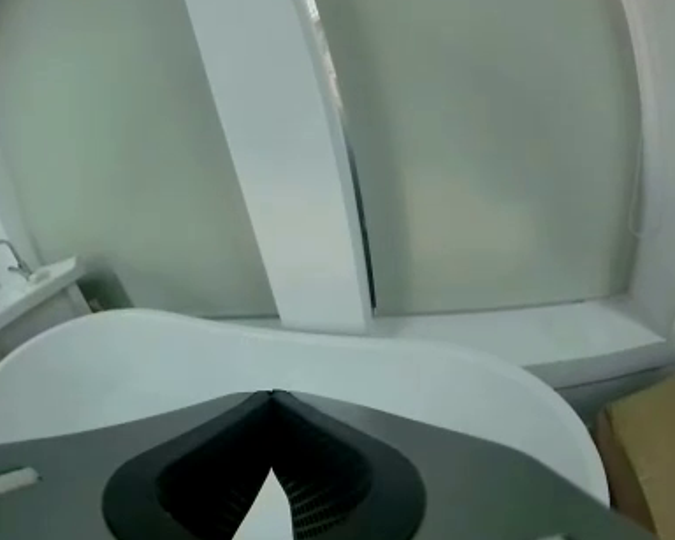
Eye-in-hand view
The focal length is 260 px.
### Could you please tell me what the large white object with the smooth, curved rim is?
It is a bathtub.

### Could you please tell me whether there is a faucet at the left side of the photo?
Yes, there is.

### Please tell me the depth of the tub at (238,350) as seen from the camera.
671 mm

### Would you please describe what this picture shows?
The picture shows a white bathtub in front of frosted panels separated by a white post, with a faucet at the left, a tan box-like object at the right, and a dark gripper in the foreground.

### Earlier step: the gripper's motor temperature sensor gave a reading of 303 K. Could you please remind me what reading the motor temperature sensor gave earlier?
The motor temperature sensor gave a reading of 303 K.

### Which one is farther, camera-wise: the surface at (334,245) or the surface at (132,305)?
The surface at (132,305)

